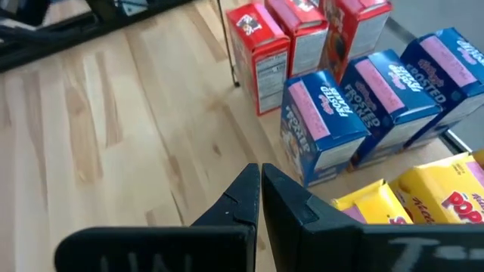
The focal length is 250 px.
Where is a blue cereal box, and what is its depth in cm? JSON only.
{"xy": [395, 108], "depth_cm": 19.0}
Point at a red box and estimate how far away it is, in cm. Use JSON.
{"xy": [301, 21], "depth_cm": 24.4}
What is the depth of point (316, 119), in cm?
19.3
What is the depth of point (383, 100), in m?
0.20
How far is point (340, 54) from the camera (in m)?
0.31
